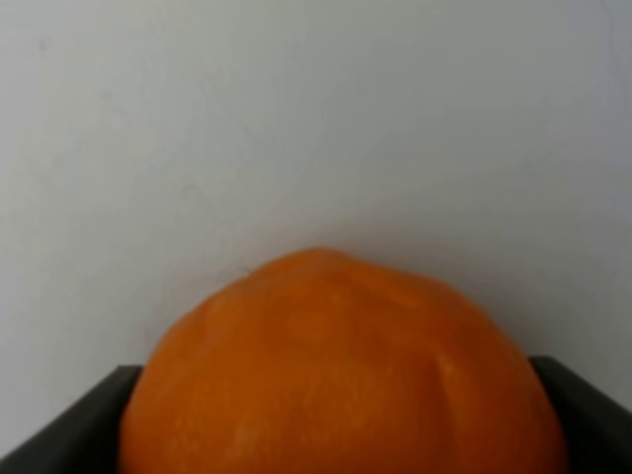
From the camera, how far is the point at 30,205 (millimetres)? Roughly 126 mm from the viewpoint.
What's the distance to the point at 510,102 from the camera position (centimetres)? The camera is 12.5 cm from the point at 510,102.
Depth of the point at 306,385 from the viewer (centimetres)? Close to 8.0 cm.
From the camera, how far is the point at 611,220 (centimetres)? Roughly 13.1 cm from the viewpoint.
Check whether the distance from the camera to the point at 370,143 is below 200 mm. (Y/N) Y
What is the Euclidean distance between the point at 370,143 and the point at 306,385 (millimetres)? Best guess: 62 mm.
